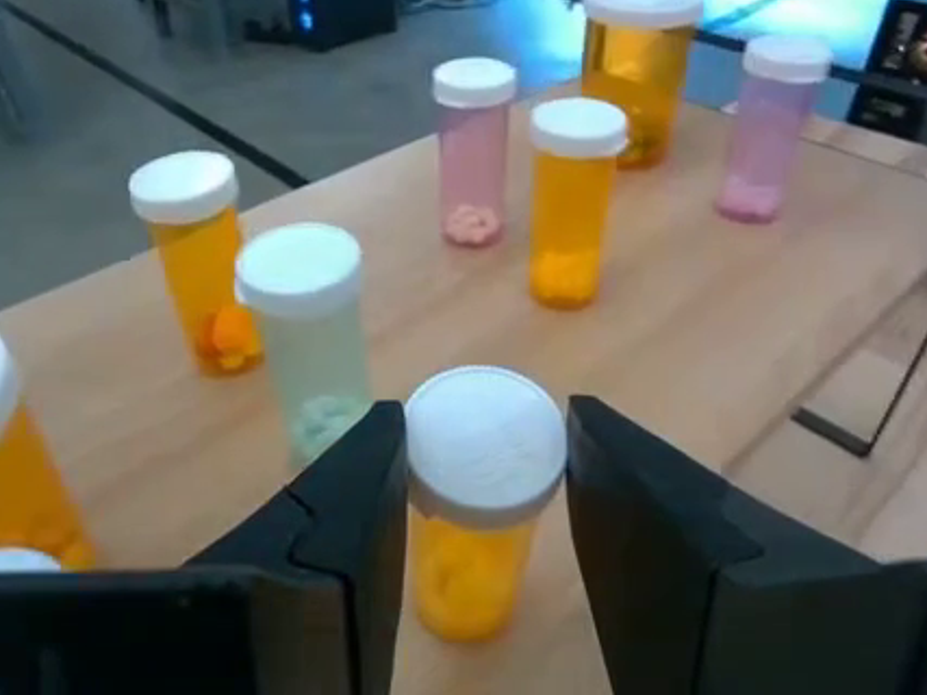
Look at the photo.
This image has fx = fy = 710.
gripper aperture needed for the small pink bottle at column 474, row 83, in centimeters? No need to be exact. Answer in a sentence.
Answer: The small pink bottle at column 474, row 83 has a width of 2 cm.
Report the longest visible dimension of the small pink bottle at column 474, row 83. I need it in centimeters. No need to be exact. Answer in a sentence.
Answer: Measured end to end, the small pink bottle at column 474, row 83 is approximately 6 cm.
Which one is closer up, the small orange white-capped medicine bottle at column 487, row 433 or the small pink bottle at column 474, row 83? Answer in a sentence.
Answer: Of the small pink bottle at column 474, row 83 and the small orange white-capped medicine bottle at column 487, row 433, the one nearer the lens is the small orange white-capped medicine bottle.
